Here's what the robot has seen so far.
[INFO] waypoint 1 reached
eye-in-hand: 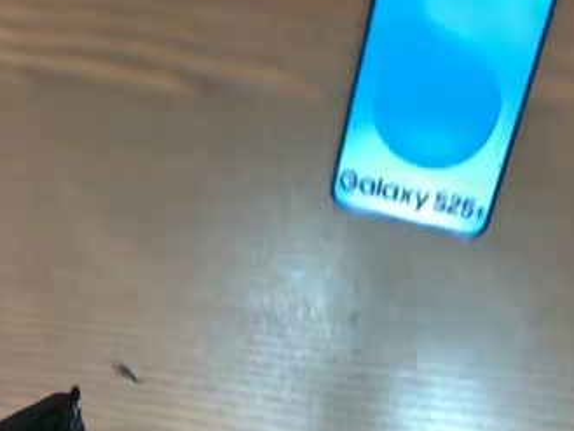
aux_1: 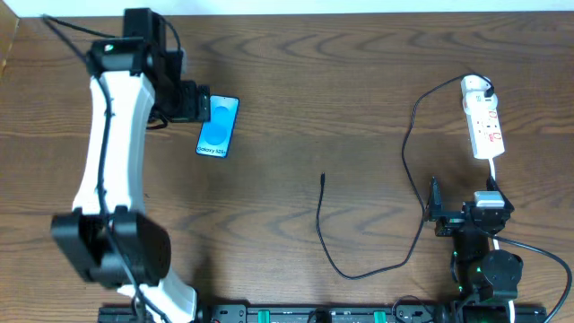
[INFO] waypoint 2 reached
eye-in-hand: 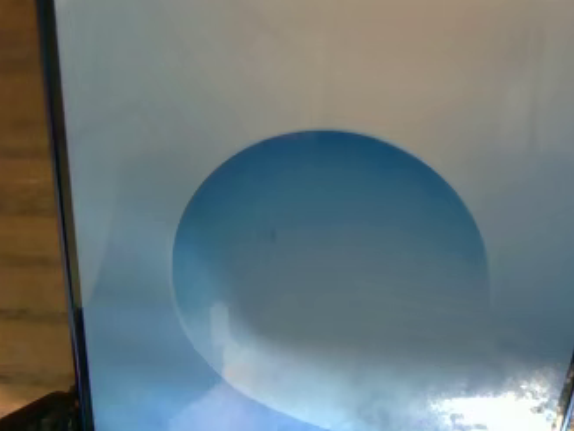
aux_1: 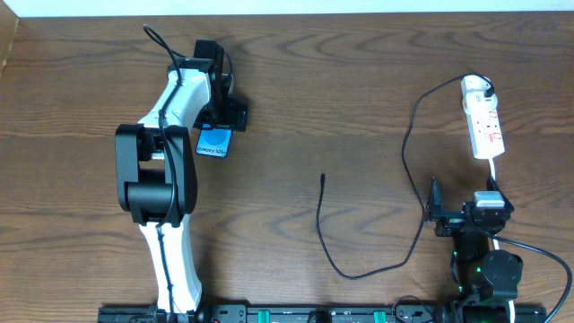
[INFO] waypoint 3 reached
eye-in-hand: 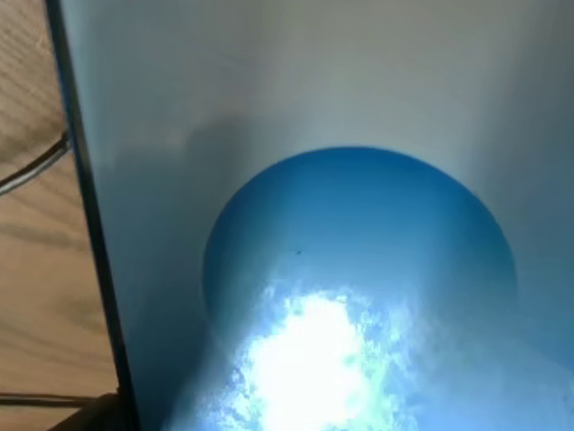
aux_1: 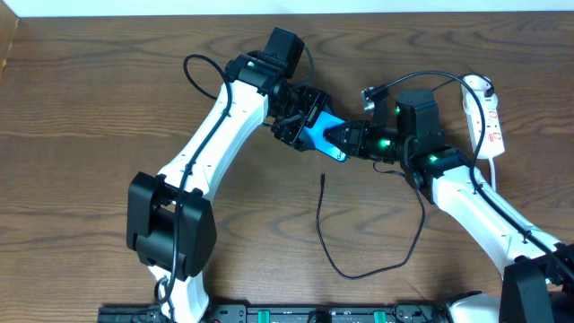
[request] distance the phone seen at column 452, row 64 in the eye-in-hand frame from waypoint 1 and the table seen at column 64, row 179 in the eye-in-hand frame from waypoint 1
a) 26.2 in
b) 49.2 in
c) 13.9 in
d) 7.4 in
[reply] d
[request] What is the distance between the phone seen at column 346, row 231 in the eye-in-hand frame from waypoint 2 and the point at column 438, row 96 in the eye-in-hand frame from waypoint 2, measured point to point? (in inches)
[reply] 0.8 in.
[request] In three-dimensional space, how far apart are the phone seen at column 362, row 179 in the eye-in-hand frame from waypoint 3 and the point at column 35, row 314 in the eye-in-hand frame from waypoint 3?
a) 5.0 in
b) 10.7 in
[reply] b
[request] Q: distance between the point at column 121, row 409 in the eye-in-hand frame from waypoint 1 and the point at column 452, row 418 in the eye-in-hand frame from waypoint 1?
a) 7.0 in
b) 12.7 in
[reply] a
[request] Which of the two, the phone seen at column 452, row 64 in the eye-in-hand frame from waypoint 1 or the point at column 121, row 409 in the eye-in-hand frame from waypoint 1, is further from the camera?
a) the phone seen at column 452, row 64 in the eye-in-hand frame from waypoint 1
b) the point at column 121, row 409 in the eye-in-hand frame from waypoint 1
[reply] b
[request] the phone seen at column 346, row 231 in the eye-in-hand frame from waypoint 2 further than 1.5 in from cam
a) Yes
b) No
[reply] a
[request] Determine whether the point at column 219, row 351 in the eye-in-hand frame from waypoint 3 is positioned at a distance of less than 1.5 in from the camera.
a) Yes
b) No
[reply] b
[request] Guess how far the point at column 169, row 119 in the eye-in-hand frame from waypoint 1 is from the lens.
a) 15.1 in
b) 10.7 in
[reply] b
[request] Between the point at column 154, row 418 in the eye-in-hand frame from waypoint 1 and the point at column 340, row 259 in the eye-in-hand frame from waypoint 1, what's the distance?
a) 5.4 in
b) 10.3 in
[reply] a
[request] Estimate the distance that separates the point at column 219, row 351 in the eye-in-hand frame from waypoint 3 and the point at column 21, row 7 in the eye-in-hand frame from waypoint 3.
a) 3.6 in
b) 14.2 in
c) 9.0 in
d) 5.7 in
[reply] d
